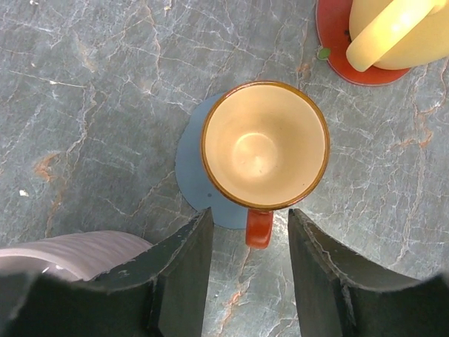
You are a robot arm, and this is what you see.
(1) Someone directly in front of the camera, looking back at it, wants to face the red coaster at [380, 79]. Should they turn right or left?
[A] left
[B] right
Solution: A
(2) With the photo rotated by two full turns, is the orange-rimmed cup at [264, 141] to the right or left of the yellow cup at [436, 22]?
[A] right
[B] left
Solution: B
